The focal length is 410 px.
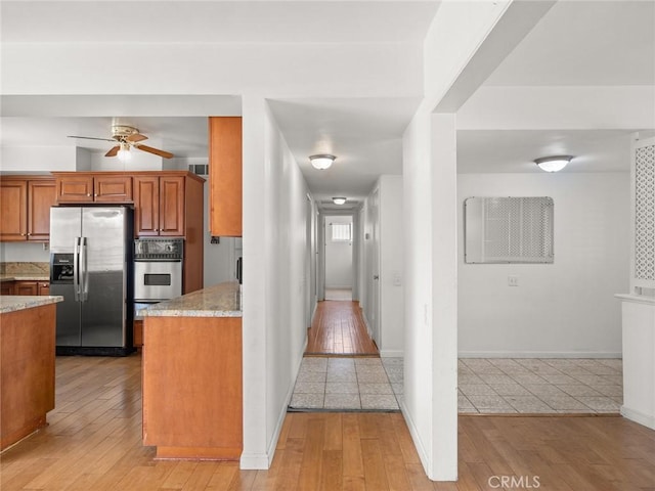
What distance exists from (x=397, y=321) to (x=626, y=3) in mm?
3941

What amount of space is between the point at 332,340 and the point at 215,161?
384 cm

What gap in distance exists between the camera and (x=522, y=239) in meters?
5.05

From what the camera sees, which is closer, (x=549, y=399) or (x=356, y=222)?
(x=549, y=399)

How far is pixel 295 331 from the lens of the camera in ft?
14.0

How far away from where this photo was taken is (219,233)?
9.27 ft

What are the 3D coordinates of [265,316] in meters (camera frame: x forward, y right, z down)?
(2.54, -0.38, 0.44)

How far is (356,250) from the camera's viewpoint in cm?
1017

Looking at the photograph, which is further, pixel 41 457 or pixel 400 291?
pixel 400 291

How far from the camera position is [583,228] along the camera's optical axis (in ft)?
16.5

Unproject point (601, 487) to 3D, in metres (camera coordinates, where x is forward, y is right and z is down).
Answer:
(2.31, 1.53, 1.35)

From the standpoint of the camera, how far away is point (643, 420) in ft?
10.3

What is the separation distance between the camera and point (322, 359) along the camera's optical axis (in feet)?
16.3

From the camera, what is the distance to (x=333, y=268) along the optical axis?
13711 millimetres

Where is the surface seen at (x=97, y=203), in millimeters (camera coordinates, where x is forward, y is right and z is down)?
(5133, -2843, -526)

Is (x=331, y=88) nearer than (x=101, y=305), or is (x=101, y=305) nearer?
(x=331, y=88)

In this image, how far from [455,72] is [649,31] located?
4.04 ft

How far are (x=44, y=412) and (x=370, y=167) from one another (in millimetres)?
3700

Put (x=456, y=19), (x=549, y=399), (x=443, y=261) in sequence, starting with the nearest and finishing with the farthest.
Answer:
(x=456, y=19), (x=443, y=261), (x=549, y=399)

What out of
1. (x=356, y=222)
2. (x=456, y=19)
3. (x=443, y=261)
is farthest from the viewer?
(x=356, y=222)

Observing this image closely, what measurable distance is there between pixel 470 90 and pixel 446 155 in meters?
0.42

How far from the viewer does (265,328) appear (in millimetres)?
2535

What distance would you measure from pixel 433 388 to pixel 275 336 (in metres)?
1.12
